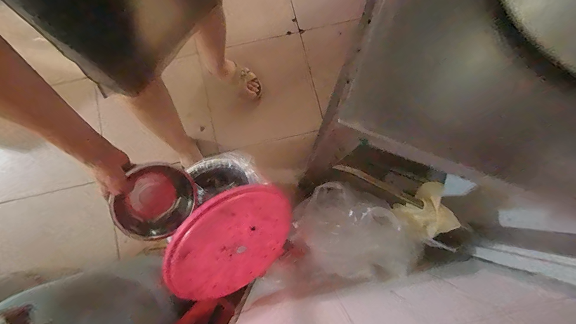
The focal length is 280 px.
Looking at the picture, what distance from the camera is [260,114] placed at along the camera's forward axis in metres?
1.02

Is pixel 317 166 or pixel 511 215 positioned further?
pixel 317 166

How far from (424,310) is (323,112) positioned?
74.6 centimetres

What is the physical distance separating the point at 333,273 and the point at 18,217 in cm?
110.9

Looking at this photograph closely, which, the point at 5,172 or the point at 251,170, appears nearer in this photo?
the point at 251,170

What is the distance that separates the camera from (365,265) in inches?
23.03

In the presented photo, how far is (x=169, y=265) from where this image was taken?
0.47 meters

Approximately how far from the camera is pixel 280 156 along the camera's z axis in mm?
1004

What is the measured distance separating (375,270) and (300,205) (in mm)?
210

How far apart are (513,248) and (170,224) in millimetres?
657

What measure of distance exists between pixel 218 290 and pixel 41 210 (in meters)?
0.88

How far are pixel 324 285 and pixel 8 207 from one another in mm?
1134

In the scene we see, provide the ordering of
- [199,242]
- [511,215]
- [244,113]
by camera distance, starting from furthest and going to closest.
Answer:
[244,113] → [511,215] → [199,242]

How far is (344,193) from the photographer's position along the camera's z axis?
603 mm

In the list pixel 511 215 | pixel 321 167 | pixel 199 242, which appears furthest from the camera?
pixel 321 167

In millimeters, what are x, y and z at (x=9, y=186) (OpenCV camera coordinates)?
(-1007, 89, 1006)

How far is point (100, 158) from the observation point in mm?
440

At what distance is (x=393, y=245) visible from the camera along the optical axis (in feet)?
1.89

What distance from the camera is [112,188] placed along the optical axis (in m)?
0.47

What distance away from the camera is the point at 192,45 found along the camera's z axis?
3.326 ft

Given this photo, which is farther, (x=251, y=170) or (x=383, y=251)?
(x=251, y=170)

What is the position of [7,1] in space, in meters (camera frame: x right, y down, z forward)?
(-0.425, -0.244, 0.422)

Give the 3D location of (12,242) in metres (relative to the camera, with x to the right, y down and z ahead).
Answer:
(-0.915, 0.268, 0.924)
